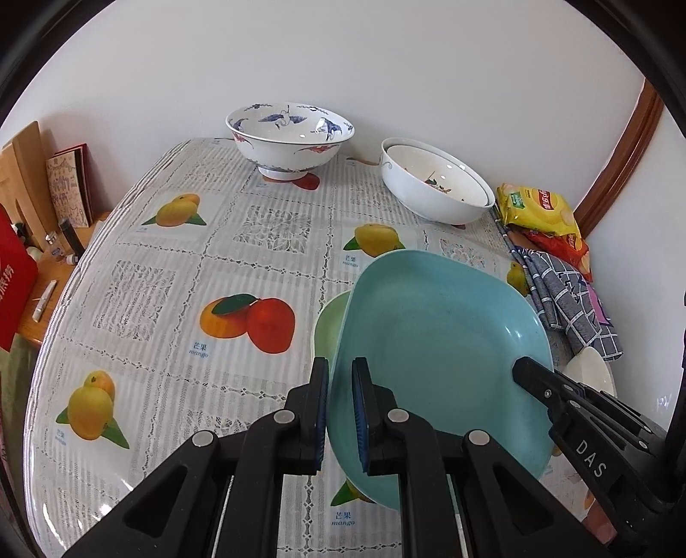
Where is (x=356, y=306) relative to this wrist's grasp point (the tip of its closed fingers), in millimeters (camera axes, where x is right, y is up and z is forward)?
(10, 31, 14)

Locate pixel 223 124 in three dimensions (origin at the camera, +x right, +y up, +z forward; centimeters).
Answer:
(-21.1, 31.9, 37.1)

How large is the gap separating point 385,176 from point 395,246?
115mm

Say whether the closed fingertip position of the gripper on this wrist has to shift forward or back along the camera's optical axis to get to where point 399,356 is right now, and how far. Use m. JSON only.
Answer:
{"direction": "forward", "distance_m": 0.023}

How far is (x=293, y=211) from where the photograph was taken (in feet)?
1.001

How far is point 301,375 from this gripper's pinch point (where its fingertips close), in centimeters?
8.0

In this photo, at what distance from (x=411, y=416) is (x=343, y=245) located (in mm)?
232

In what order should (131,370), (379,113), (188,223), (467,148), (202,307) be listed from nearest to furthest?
(131,370), (202,307), (188,223), (379,113), (467,148)

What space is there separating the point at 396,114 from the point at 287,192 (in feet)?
0.838

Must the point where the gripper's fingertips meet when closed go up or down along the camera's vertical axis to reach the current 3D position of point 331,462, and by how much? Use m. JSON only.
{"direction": "down", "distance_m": 0.085}

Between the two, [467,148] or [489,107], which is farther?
[467,148]

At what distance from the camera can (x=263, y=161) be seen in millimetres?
287

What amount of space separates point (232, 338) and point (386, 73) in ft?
1.485

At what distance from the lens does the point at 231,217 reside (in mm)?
277

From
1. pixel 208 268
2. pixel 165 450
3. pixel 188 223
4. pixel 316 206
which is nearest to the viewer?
pixel 165 450

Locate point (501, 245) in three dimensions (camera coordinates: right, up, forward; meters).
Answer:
(0.285, 0.093, 0.392)

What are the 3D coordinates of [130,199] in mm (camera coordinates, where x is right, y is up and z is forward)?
(-287, 137, 260)

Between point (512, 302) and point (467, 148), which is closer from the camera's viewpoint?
point (512, 302)

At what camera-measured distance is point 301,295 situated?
0.242 metres

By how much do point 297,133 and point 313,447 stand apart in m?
0.441

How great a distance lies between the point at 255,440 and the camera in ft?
0.210

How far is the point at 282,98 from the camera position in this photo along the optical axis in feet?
1.142

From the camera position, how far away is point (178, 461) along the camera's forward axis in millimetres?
52

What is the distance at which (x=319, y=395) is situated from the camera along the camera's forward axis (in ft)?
0.291

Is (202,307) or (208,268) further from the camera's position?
(208,268)

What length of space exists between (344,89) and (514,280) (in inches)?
16.37

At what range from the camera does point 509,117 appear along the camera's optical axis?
13.49 inches
